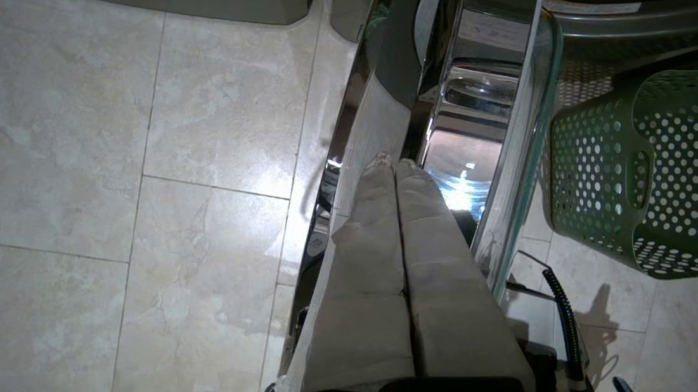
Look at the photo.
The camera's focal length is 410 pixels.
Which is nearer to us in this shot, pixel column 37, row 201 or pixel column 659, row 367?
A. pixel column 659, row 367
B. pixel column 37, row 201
B. pixel column 37, row 201

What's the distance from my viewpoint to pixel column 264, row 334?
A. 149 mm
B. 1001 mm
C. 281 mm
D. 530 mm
B. 1001 mm

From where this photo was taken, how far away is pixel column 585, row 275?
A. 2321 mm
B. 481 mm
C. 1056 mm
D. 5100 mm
C. 1056 mm

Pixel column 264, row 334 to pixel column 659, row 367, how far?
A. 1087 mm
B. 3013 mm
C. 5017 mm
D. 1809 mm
A. 1087 mm

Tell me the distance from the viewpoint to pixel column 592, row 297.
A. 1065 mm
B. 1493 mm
A. 1065 mm

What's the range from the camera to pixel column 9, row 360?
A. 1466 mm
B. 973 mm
B. 973 mm

